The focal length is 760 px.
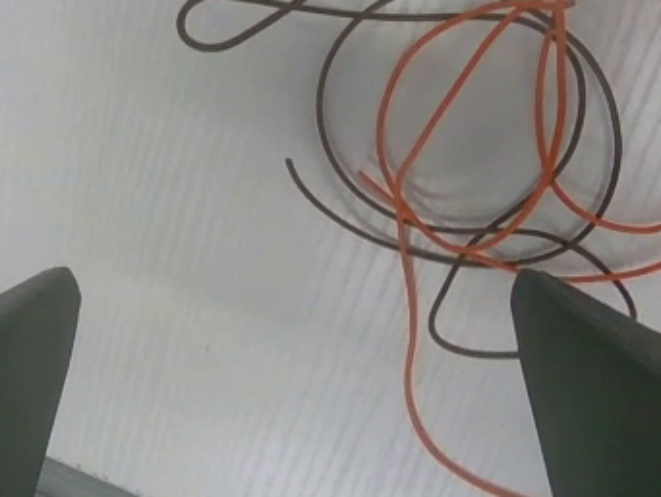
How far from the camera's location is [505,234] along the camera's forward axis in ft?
0.726

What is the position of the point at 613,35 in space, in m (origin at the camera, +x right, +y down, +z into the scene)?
(0.075, -0.056, 0.200)

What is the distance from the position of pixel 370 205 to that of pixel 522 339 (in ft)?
0.286

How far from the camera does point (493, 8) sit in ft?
0.643

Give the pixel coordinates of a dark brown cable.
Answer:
[321,103]

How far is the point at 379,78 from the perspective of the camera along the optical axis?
216 millimetres

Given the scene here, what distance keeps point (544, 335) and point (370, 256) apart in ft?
0.334

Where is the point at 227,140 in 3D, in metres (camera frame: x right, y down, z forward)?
(-0.032, -0.034, 0.231)

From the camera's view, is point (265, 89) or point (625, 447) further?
point (265, 89)

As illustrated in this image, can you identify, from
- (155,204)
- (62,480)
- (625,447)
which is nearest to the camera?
(625,447)

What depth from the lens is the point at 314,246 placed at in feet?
0.776

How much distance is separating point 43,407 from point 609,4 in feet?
0.550

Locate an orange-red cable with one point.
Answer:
(410, 316)

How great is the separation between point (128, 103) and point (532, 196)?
0.126m

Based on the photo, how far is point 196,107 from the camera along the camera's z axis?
23.0cm

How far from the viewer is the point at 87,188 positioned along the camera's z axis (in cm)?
24.7

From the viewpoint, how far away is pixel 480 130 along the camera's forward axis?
21.5 centimetres

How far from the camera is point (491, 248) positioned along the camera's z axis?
0.225 metres
